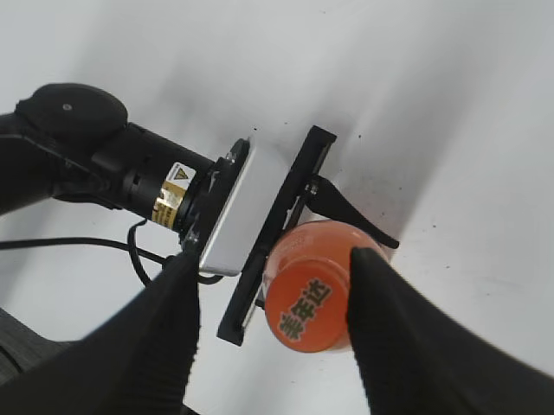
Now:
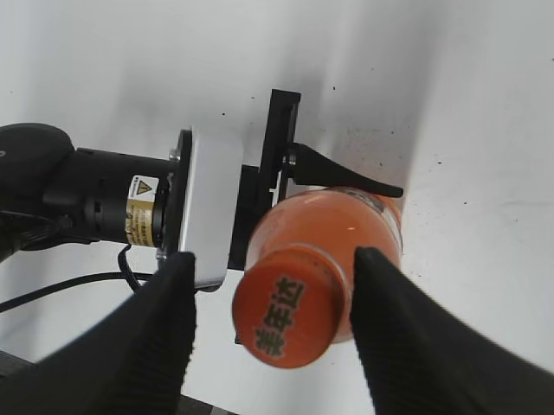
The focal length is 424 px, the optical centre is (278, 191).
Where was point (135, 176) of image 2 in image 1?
[176, 163]
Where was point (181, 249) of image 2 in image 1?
[212, 239]
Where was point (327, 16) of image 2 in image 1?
[372, 73]
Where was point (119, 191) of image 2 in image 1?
[160, 172]
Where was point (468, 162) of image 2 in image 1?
[459, 233]
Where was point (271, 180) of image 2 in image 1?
[290, 202]
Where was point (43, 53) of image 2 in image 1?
[107, 26]
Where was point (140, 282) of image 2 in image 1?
[140, 257]
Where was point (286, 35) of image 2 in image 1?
[331, 78]
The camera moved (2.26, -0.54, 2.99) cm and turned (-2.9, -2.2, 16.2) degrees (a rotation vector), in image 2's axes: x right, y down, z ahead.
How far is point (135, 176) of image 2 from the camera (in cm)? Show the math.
Match in image 1: (176, 163)
Lens distortion: small
With the camera's turn undone = (176, 163) rotated by (2.9, 2.2, -16.2) degrees = (186, 169)
Shift in x = 186 - 135 = 51 px
Pixels from centre = 186 - 278 = -92 px
Depth = (focal length * move right - pixels from centre * move ahead) / shift = (424 * 2.26 - (-92) * 2.99) / 51 = (958.24 - (-275.08)) / 51 = 1233.32 / 51 = 24.2 cm
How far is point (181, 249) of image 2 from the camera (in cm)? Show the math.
Match in image 1: (212, 239)
Lens distortion: small
With the camera's turn undone = (212, 239) rotated by (2.9, 2.2, -16.2) degrees = (242, 232)
Shift in x = 242 - 181 = 61 px
Pixels from centre = 242 - 278 = -36 px
Depth = (focal length * move right - pixels from centre * move ahead) / shift = (424 * 2.26 - (-36) * 2.99) / 61 = (958.24 - (-107.64)) / 61 = 1065.88 / 61 = 17.5 cm
